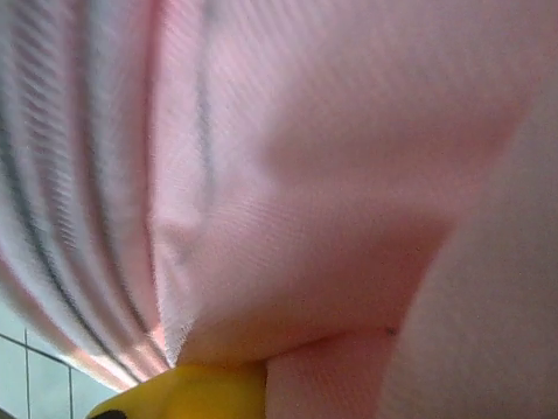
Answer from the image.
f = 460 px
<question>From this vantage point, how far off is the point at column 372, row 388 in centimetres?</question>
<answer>7.1 centimetres</answer>
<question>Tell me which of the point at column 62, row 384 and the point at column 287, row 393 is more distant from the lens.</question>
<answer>the point at column 62, row 384</answer>
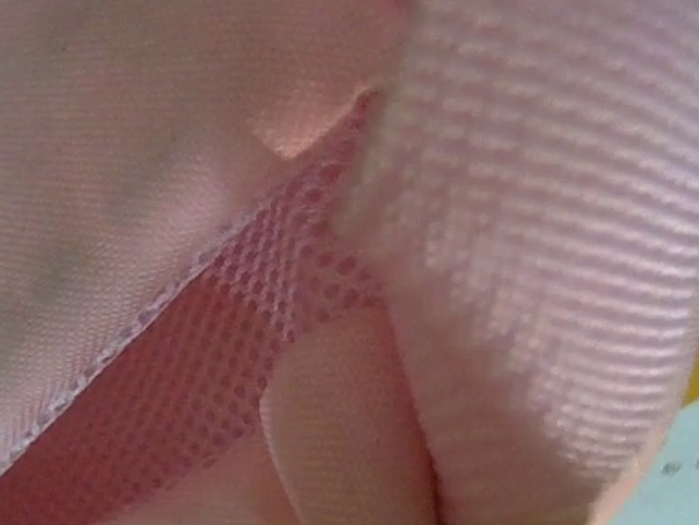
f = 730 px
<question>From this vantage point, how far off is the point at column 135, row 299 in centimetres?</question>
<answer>15.8 centimetres</answer>
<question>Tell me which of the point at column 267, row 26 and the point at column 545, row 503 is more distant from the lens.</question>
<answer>the point at column 267, row 26</answer>
